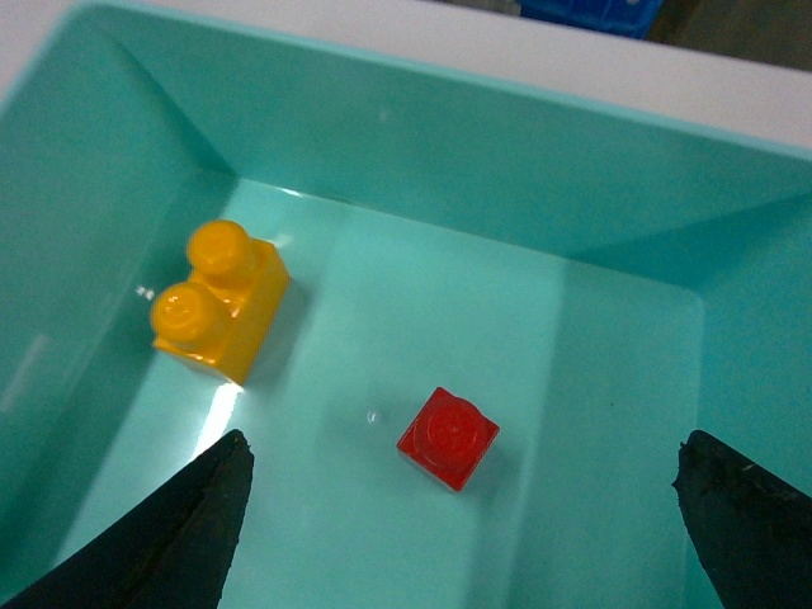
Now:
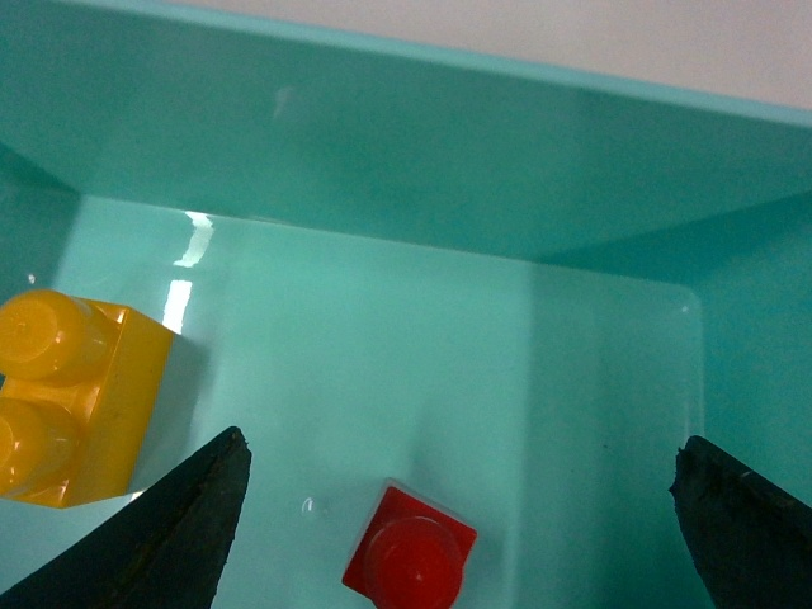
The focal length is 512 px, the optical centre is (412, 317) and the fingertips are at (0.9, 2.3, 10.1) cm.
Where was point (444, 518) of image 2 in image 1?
[476, 409]
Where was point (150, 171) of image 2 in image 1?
[288, 162]
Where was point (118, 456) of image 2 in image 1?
[244, 352]
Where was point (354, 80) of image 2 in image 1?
[435, 103]
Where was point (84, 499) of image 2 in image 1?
[223, 372]
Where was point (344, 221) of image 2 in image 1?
[422, 213]
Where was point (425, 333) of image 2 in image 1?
[476, 301]
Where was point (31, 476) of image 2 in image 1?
[199, 340]
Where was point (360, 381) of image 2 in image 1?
[422, 329]
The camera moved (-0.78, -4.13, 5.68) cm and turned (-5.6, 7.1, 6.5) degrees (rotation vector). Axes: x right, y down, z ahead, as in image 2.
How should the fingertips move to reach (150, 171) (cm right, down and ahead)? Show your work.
Match in image 1: (288, 162)
Lens distortion: small
With the camera's turn undone = (288, 162) rotated by (5.6, -7.1, -6.5) degrees = (191, 118)
Disparity in y = 118 - 171 = -53 px
Pixels from centre = 118 - 317 = -199 px
Depth = (focal length * move down - pixels from centre * move ahead) / disparity = (512 * (-4.13) - (-199) * 5.68) / (-53) = (-2114.56 - (-1130.32)) / (-53) = -984.24 / (-53) = 18.6 cm
Right of the camera = (x - centre x) * depth / focal length = (150 - 412) * 18.6 / 512 = -9.5 cm
Down from the camera = (y - centre y) * depth / focal length = (171 - 317) * 18.6 / 512 = -5.3 cm
From the fingertips = (right, down, depth) - fingertips = (-9.5, -5.3, 18.6) - (0.9, 2.3, 10.1) = (-10.4, -7.6, 8.5) cm
Between the fingers? no
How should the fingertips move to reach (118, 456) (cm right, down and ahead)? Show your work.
Match in image 1: (244, 352)
Lens distortion: small
With the camera's turn undone = (244, 352) rotated by (5.6, -7.1, -6.5) degrees = (174, 326)
Disparity in y = 326 - 456 = -130 px
Pixels from centre = 326 - 317 = 9 px
Depth = (focal length * move down - pixels from centre * move ahead) / disparity = (512 * (-4.13) - 9 * 5.68) / (-130) = (-2114.56 - 51.12) / (-130) = -2165.68 / (-130) = 16.7 cm
Right of the camera = (x - centre x) * depth / focal length = (118 - 412) * 16.7 / 512 = -9.6 cm
Down from the camera = (y - centre y) * depth / focal length = (456 - 317) * 16.7 / 512 = 4.5 cm
From the fingertips = (right, down, depth) - fingertips = (-9.6, 4.5, 16.7) - (0.9, 2.3, 10.1) = (-10.5, 2.2, 6.6) cm
Between the fingers? no
